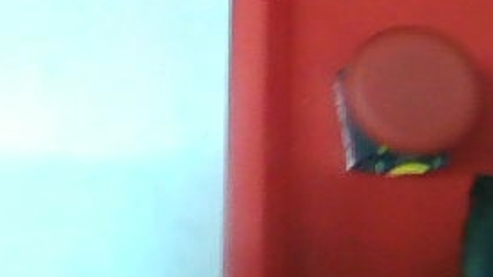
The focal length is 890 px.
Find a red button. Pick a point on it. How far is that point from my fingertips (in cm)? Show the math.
Where the fingertips would meet: pixel (182, 258), depth ≈ 11.7 cm
Red button: pixel (412, 80), depth ≈ 25.2 cm
Forward = object depth - fingertip depth = 25.2 - 11.7 = 13.5 cm
Right of the fingertips ≈ 6.8 cm
Down from the fingertips ≈ -1.3 cm
Straight-line distance = sqrt(forward^2 + right^2 + down^2) = sqrt(13.5^2 + 6.8^2 + (-1.3)^2) = 15.2 cm
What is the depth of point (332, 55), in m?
0.328
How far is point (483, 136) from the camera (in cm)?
31.8
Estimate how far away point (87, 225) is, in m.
0.321
